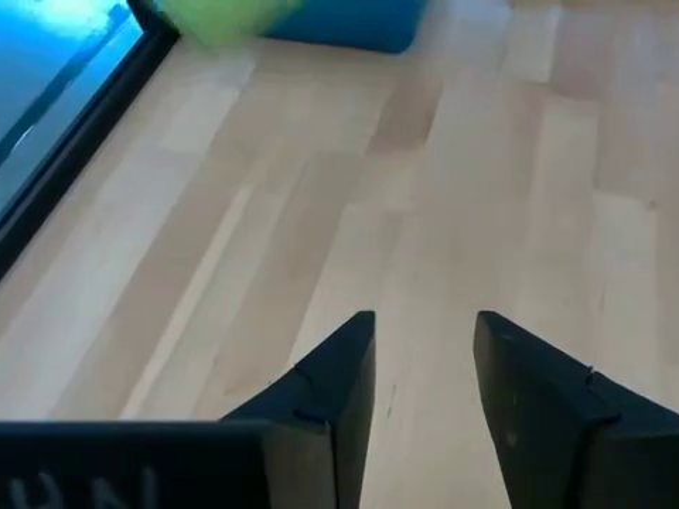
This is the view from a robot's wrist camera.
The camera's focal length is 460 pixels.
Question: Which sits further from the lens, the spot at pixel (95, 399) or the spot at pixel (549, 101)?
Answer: The spot at pixel (549, 101).

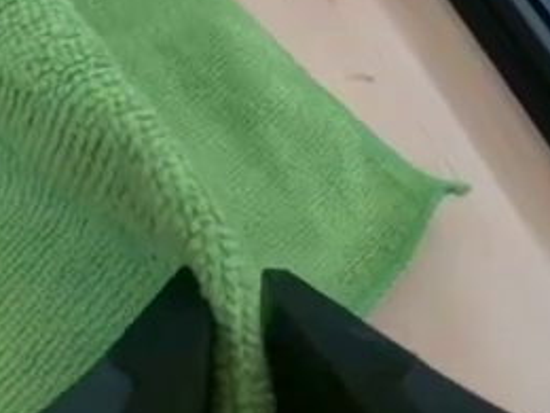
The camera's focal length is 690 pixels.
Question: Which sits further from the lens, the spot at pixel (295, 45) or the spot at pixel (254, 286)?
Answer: The spot at pixel (295, 45).

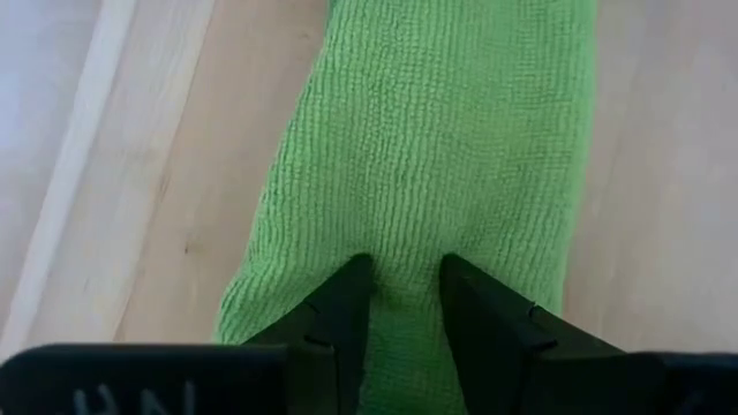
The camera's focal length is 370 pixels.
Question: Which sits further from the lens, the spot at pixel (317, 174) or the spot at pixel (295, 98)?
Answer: The spot at pixel (295, 98).

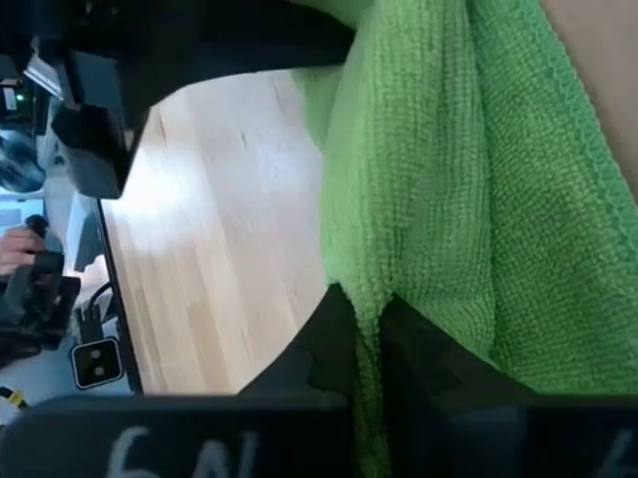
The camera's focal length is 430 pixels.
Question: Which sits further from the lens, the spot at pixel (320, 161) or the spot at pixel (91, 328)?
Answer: The spot at pixel (91, 328).

